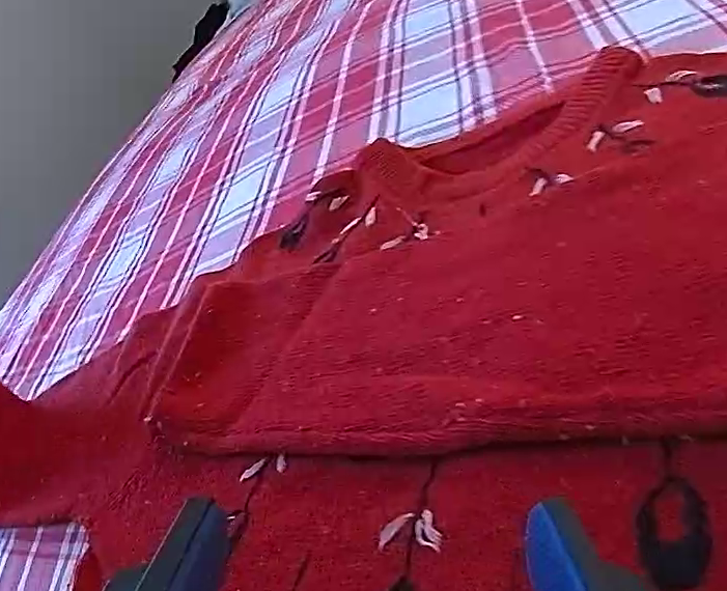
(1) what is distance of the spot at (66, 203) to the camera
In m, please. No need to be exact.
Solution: 1.74 meters
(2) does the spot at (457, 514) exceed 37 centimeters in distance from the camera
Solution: Nope
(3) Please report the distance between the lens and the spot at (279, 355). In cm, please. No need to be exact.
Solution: 28 centimeters
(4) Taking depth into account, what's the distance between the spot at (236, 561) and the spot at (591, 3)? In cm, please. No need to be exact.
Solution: 40 centimeters
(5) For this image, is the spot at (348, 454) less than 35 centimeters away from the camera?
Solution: Yep
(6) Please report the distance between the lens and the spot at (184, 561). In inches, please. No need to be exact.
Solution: 4 inches
